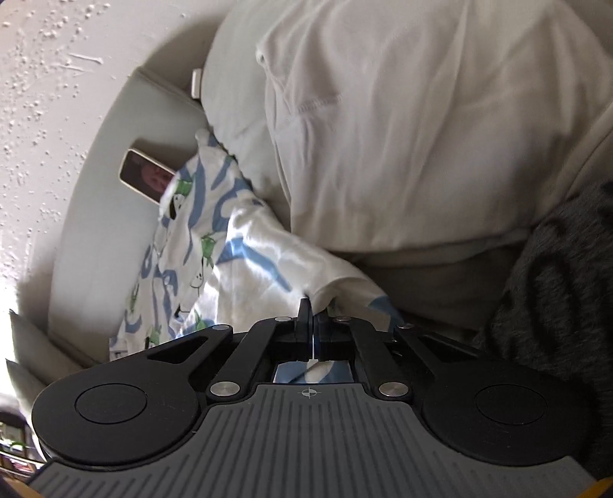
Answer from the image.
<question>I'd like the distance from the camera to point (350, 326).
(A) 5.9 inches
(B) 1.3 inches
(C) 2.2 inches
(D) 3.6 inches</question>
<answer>(D) 3.6 inches</answer>
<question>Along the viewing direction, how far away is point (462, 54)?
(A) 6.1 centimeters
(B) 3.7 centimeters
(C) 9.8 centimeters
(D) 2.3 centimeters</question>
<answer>(C) 9.8 centimeters</answer>
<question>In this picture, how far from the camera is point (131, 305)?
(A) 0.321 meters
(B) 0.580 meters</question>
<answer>(B) 0.580 meters</answer>
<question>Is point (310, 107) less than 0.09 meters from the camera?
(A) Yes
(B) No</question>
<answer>(B) No</answer>
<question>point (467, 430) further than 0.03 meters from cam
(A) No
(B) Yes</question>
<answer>(B) Yes</answer>
